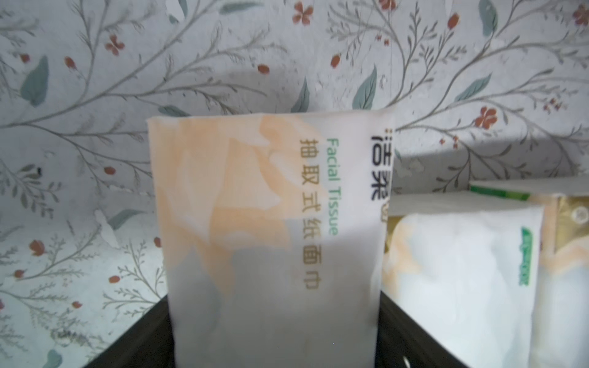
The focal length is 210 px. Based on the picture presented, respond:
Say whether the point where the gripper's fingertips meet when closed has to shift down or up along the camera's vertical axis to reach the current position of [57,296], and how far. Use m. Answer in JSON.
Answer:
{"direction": "down", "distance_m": 0.031}

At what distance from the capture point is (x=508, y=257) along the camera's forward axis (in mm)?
98

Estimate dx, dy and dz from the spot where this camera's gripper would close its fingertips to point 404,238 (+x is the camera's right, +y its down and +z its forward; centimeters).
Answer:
(6.0, -2.5, 0.4)

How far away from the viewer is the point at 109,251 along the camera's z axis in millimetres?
153

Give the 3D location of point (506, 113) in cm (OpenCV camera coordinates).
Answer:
(15.7, -4.5, 14.3)

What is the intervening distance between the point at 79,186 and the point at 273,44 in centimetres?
16.6

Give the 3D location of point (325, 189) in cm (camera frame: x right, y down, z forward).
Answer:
(1.4, 0.2, 6.6)

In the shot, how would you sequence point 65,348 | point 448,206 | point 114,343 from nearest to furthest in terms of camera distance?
point 114,343
point 448,206
point 65,348

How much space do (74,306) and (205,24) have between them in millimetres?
218

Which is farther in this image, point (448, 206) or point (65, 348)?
point (65, 348)

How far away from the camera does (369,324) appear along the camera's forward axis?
0.243 ft

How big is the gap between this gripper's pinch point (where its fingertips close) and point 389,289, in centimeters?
5.5

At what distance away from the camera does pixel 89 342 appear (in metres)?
0.161

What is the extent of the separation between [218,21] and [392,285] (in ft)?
0.588

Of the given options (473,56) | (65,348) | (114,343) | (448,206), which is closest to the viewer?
(114,343)

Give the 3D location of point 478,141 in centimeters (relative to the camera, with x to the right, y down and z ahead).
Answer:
(14.0, -2.7, 14.5)

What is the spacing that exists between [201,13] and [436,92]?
166 millimetres

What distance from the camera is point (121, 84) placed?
0.140 metres

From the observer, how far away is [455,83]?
0.461ft

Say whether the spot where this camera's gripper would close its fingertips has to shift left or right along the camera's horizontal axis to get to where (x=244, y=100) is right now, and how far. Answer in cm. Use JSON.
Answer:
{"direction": "left", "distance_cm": 2.4}

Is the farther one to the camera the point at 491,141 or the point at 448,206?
the point at 491,141

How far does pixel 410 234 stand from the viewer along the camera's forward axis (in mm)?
99

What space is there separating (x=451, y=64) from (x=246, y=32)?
0.140 meters

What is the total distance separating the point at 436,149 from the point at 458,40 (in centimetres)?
6.8

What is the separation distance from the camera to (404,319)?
7.2cm

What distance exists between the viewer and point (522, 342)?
0.333ft
